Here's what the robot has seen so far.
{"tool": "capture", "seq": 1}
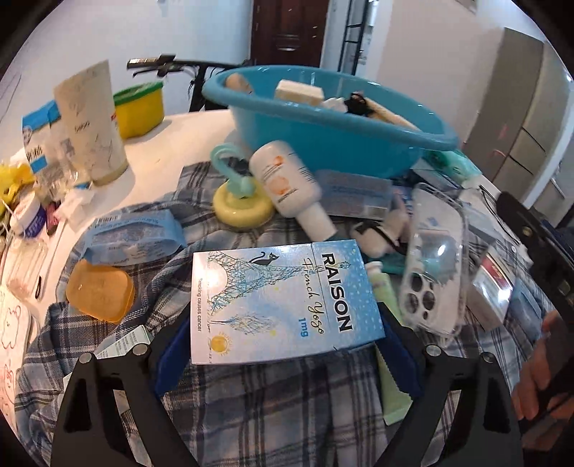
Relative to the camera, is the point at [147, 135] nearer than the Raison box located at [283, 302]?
no

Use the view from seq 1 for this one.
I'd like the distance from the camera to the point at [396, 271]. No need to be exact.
17cm

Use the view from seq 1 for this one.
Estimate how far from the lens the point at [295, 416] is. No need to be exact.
10cm

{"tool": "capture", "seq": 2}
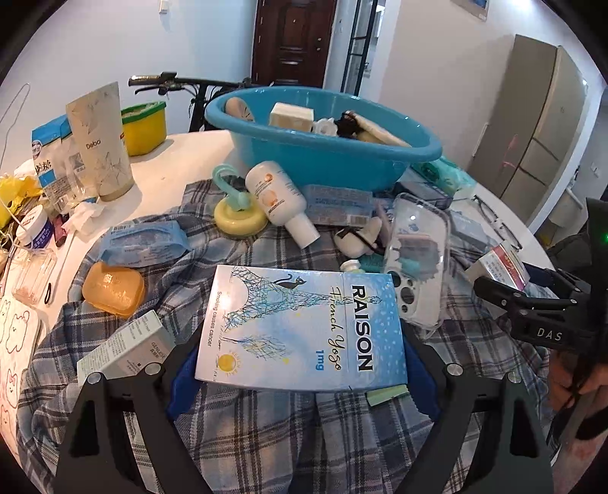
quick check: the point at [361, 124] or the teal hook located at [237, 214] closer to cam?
the teal hook located at [237, 214]

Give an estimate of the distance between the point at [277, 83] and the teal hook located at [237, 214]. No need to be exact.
398cm

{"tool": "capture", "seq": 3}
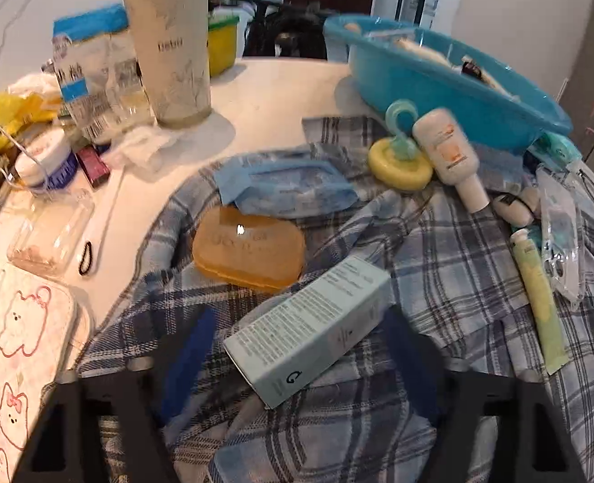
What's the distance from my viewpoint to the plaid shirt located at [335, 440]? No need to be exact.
10cm

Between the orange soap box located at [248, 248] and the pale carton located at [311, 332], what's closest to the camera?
the pale carton

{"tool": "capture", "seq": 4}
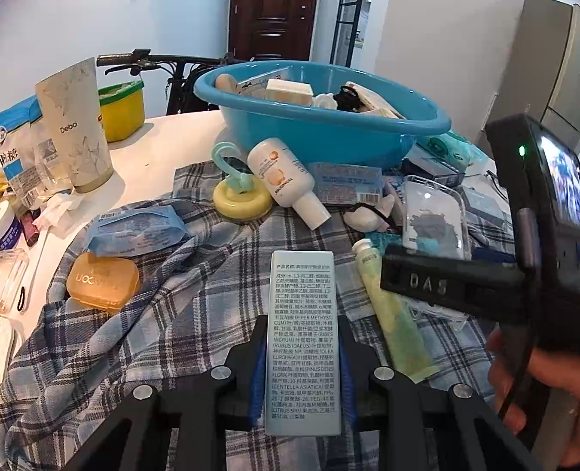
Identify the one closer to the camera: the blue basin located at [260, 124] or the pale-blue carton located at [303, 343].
the pale-blue carton

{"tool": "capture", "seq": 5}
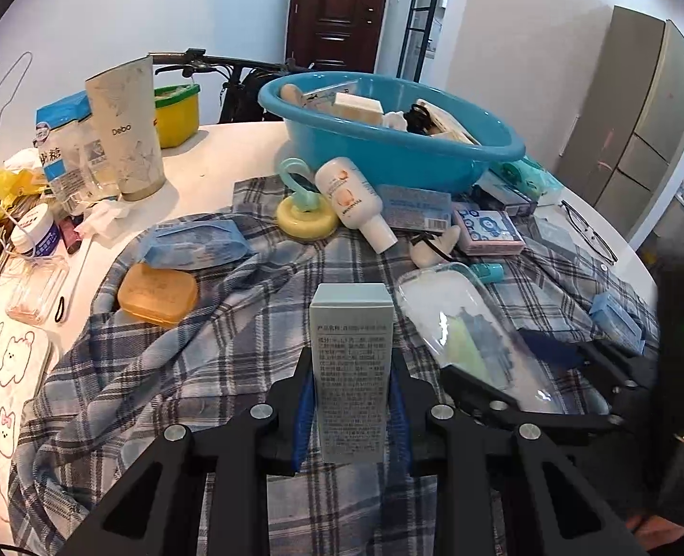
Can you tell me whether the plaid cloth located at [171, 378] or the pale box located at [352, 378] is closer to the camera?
the pale box

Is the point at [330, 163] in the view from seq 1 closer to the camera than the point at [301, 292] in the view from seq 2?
no

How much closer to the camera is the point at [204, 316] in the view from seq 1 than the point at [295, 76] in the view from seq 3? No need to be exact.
26cm

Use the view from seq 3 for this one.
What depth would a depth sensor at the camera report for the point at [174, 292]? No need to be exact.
14cm

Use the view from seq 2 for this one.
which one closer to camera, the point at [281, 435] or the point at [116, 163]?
the point at [281, 435]

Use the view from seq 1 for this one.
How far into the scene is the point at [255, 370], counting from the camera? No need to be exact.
12cm

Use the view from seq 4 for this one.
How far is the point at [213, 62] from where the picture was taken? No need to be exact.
60cm

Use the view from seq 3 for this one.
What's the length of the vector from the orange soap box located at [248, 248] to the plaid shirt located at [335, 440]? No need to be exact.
11cm

